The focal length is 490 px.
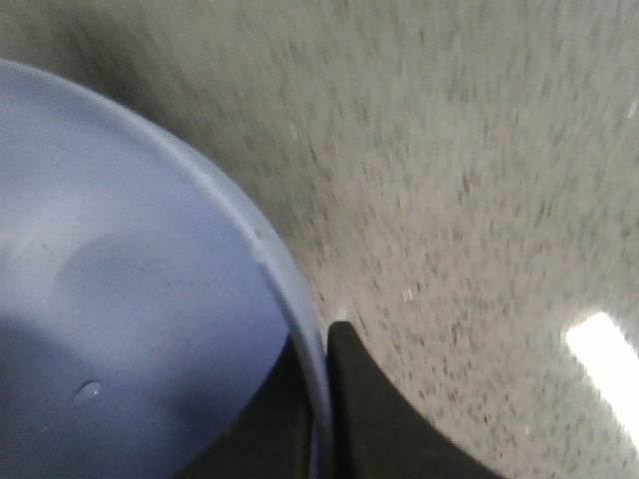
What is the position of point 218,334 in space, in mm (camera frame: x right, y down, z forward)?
(-30, 31, 141)

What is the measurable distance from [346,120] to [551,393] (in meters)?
0.149

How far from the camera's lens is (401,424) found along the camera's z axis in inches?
2.89

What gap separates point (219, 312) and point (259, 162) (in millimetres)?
103

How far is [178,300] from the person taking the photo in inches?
5.68

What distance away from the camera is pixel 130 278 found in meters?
0.152

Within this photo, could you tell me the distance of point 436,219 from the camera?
8.60 inches

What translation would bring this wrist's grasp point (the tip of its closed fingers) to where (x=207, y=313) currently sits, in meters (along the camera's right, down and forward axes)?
(-0.034, -0.007, 0.024)

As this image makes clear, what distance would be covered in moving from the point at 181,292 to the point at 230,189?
0.038 metres

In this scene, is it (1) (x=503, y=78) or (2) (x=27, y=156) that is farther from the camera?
(1) (x=503, y=78)

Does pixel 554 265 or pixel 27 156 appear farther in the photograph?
pixel 554 265

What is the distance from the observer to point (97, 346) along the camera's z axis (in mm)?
158

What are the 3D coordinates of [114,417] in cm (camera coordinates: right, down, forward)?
(-6.5, 5.9, 15.4)

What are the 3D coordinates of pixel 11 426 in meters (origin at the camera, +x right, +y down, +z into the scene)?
(-0.101, 0.064, 0.159)

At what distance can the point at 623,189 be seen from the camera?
0.694 feet

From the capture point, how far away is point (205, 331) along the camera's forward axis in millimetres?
143

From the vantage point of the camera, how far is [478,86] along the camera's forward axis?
219 millimetres

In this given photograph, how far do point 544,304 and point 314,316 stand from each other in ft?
0.458

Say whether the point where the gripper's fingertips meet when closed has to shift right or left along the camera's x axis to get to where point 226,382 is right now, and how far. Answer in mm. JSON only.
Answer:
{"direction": "left", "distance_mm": 29}

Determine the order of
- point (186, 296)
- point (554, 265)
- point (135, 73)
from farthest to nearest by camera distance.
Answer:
1. point (135, 73)
2. point (554, 265)
3. point (186, 296)

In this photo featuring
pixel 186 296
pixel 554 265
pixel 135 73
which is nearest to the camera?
pixel 186 296

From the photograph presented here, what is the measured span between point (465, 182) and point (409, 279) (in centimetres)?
5.0

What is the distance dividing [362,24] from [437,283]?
123 millimetres

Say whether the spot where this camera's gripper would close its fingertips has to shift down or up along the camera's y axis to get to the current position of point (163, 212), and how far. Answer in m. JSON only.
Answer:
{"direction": "up", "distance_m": 0.037}

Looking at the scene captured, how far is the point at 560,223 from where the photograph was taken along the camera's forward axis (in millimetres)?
214

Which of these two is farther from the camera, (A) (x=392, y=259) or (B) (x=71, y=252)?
(A) (x=392, y=259)

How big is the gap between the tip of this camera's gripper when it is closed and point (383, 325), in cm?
10.6
